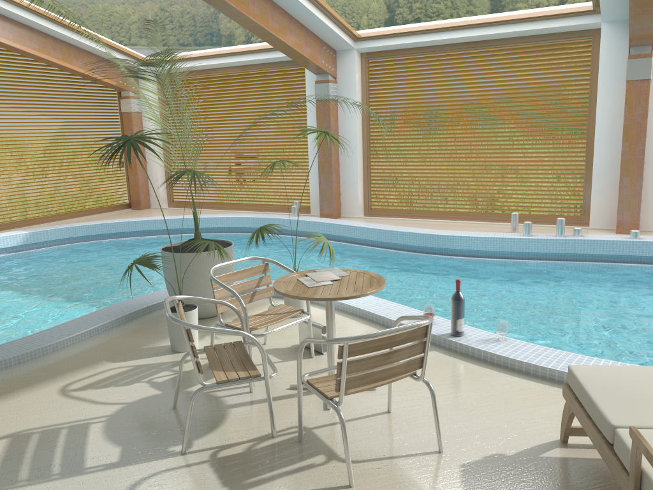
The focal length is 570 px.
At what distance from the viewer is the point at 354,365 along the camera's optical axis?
267 centimetres

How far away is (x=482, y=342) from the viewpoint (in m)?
4.15

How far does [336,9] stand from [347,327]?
47.4ft

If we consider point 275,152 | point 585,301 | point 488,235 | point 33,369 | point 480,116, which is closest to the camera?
point 33,369

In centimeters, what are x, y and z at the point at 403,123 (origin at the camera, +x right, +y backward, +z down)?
(143, -1042, -224)

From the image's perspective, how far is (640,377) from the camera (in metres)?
2.70

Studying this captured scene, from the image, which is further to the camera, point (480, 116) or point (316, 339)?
point (480, 116)

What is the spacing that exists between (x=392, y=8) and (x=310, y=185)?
853 centimetres

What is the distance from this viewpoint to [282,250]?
928 cm

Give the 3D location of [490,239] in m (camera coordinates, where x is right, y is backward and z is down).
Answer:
(2.34, -8.11, -0.08)

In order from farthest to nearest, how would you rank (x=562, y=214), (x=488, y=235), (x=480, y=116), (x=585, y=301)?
(x=562, y=214), (x=480, y=116), (x=488, y=235), (x=585, y=301)

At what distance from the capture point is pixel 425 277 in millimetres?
7295

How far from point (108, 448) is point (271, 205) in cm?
930

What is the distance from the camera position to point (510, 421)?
10.5ft

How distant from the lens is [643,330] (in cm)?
521

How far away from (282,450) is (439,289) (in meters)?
4.10

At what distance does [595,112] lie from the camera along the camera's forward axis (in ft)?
28.5

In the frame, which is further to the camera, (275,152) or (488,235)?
(275,152)

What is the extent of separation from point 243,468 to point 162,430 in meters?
0.65

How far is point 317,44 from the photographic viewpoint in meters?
9.66

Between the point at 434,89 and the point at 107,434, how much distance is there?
27.6 feet

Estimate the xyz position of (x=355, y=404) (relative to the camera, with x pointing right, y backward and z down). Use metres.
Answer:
(0.18, -3.46, 0.97)

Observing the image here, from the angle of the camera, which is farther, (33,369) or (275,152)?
(275,152)
